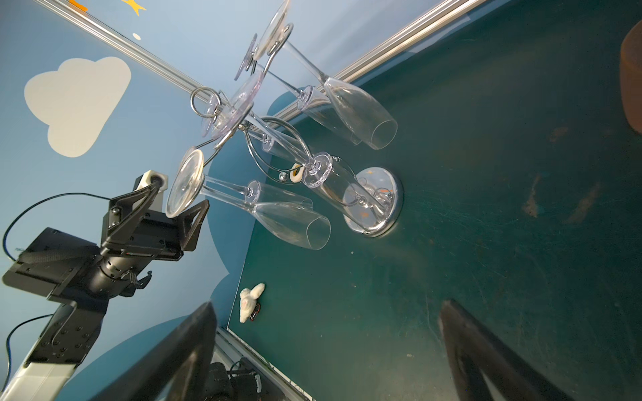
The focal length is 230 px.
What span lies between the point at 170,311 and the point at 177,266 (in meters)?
0.128

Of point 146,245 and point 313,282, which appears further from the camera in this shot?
point 313,282

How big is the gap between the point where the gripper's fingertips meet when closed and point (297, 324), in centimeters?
50.8

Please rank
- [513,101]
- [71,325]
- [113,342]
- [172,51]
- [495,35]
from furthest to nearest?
[172,51] → [113,342] → [495,35] → [513,101] → [71,325]

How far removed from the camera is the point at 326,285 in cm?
50.5

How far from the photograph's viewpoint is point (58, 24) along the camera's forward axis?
0.617 m

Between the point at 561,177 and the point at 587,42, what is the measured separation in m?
0.195

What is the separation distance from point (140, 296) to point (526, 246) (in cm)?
91.6

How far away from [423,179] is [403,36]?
1.003 feet

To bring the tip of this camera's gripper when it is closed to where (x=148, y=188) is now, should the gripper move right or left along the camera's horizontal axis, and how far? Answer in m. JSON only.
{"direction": "left", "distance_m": 0.231}

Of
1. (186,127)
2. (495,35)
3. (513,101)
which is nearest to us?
(513,101)

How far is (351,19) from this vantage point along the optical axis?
52.5 cm

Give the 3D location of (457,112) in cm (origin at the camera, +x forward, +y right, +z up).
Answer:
(42.3, 25.4, 12.5)

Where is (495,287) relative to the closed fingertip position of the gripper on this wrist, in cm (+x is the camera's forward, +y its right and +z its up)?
(20.4, 23.0, -7.9)

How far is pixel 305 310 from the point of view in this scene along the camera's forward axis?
52.5cm

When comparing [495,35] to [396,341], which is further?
[495,35]

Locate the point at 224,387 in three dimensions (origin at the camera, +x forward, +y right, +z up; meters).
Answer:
(0.473, -0.208, -0.403)

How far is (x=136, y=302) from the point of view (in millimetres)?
658

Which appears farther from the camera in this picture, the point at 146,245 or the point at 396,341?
the point at 396,341

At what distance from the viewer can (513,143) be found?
340 millimetres

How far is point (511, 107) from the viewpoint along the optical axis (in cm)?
36.0

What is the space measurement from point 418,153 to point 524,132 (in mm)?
162

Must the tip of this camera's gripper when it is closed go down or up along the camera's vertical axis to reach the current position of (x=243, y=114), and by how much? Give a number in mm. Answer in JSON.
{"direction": "up", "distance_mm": 108}

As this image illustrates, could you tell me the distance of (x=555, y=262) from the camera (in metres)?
0.267

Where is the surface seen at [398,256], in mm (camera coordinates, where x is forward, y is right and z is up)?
(408, 137, -125)

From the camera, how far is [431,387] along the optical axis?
1.018ft

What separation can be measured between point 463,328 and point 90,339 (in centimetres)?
46.3
